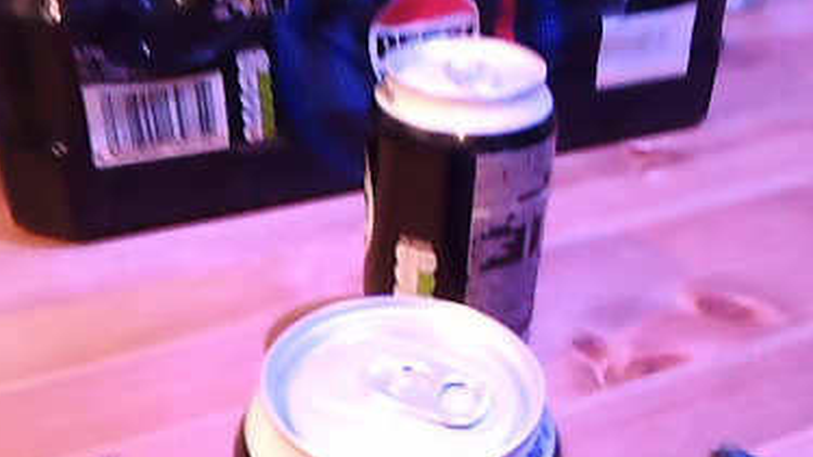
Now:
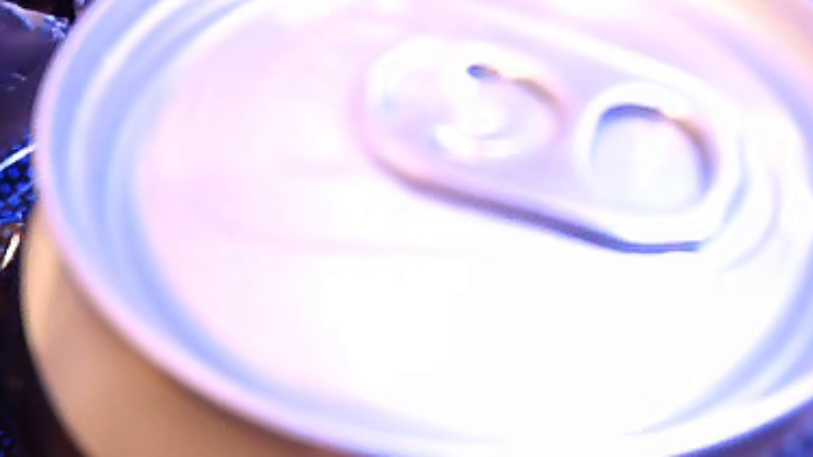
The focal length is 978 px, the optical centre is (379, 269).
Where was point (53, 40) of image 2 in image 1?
out of view
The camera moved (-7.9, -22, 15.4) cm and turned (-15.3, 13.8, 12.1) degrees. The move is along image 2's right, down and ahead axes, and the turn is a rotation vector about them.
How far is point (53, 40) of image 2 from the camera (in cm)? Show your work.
Match in image 1: out of view, so can't triangulate
Estimated depth ≈ 25.4 cm
